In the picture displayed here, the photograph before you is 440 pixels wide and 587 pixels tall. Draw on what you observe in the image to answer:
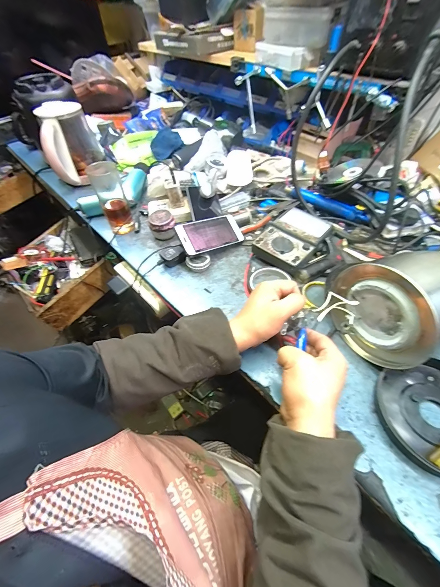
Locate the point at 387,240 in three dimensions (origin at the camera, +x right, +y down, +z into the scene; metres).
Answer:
(0.378, -0.120, 0.581)

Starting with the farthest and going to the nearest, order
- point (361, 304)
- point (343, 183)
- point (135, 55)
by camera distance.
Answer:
point (135, 55), point (343, 183), point (361, 304)

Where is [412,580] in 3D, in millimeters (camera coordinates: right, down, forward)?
(453, 675, 606)

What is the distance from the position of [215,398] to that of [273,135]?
3.469ft

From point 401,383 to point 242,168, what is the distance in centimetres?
62.9

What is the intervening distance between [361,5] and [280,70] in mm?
200

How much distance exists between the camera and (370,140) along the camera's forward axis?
728 mm

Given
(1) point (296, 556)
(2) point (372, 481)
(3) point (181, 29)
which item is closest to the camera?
(1) point (296, 556)

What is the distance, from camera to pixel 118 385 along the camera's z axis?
360 mm

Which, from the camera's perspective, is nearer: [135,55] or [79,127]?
[79,127]

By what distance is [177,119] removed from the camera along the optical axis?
3.297 feet

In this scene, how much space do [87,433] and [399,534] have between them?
0.841 metres

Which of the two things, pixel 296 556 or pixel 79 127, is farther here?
pixel 79 127

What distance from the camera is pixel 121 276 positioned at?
61.7 centimetres

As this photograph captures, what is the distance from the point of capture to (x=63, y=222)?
0.890 m

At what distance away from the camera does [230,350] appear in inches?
14.33

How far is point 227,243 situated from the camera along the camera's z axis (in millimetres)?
585

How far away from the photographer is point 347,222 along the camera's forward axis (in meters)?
0.641

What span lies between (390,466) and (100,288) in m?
0.757

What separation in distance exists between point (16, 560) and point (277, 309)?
326 millimetres

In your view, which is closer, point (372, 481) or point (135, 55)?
point (372, 481)

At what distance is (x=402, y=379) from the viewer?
396 millimetres

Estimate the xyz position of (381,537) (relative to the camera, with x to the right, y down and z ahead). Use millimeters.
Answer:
(413, 624, 657)
